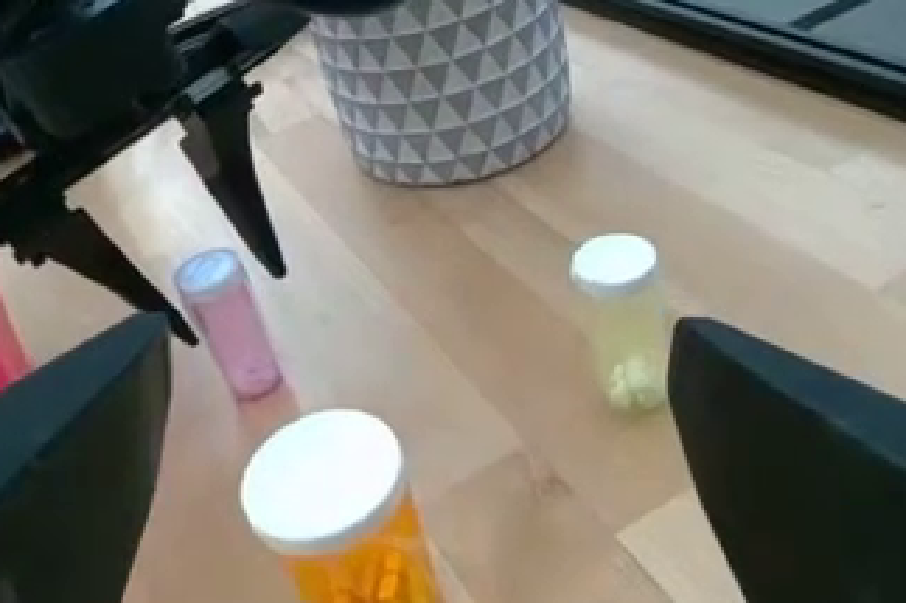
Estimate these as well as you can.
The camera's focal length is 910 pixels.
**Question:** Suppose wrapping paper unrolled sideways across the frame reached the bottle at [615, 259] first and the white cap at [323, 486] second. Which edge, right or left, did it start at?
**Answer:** right

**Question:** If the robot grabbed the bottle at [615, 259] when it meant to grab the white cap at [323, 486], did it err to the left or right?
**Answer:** right

